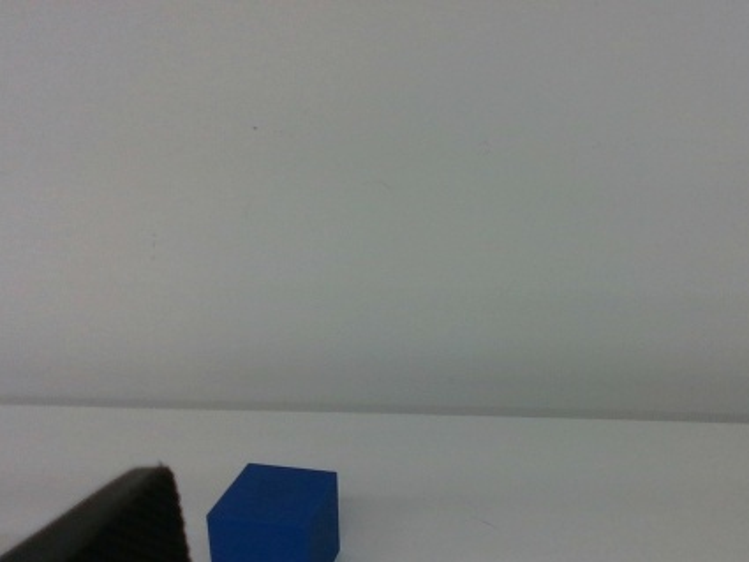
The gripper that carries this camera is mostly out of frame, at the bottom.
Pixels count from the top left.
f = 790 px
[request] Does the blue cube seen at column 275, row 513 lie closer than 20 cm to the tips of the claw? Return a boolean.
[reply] False
